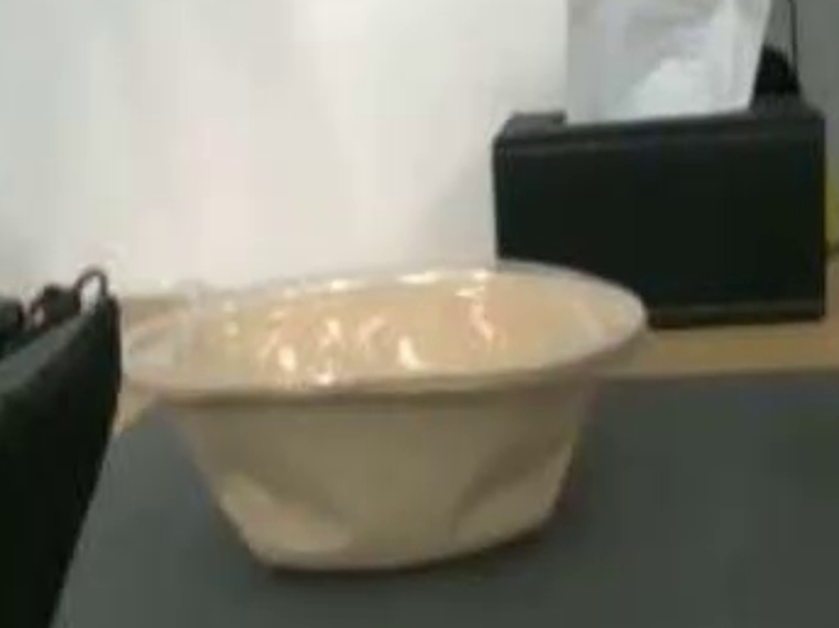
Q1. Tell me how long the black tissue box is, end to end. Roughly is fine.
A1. Approx. 194 millimeters

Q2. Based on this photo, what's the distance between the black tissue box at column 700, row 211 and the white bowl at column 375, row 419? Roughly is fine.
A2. Approx. 341 millimeters

